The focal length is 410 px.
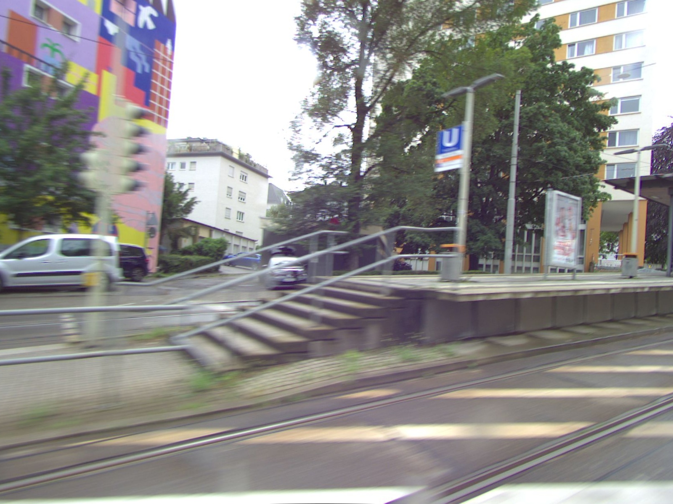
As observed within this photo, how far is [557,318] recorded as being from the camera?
27.8 ft

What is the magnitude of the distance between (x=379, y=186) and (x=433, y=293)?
430 inches

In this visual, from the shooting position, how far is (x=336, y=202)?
17.2 meters

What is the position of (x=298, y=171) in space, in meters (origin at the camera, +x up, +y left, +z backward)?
(3.34, 1.65, -17.88)

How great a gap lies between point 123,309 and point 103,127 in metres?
4.27

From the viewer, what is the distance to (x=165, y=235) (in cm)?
3068

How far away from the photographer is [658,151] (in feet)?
168

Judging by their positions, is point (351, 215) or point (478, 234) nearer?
point (351, 215)

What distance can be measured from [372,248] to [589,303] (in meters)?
12.5

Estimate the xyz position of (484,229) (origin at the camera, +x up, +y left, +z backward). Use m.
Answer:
(1.32, -8.93, -25.29)

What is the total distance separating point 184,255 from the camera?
25.4m

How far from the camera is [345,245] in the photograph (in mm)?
17568

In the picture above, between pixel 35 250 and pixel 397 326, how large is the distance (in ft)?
37.5

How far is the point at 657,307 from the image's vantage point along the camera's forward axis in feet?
36.4

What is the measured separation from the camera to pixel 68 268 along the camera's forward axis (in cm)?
1243

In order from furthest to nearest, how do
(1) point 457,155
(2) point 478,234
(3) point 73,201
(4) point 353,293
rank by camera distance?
(2) point 478,234, (3) point 73,201, (1) point 457,155, (4) point 353,293

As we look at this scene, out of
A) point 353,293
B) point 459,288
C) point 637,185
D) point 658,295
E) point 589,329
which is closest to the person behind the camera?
point 459,288

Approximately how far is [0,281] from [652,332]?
1684 cm

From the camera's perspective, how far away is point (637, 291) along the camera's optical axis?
10597mm

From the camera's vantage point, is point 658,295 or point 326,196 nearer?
point 658,295

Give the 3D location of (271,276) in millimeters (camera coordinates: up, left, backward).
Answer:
(-960, 2705, -17026)

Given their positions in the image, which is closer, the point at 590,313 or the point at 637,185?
the point at 590,313

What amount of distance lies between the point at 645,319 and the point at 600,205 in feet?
119
